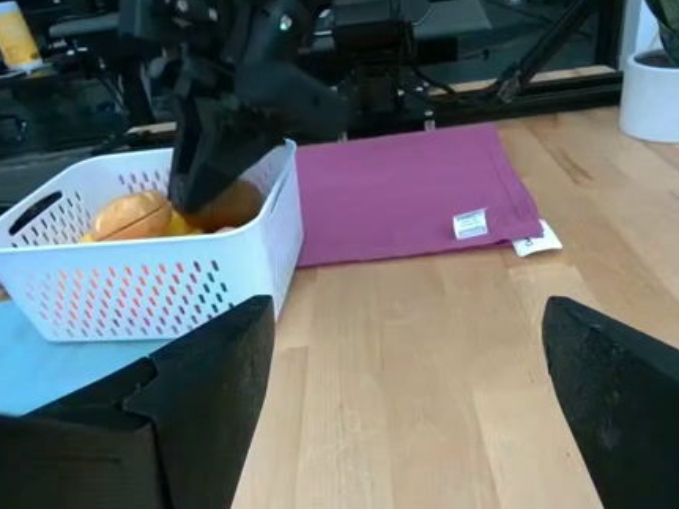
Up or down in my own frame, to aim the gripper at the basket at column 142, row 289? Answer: down
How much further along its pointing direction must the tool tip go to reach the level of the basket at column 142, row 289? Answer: 18.4 centimeters
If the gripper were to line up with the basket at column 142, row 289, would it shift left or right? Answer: left
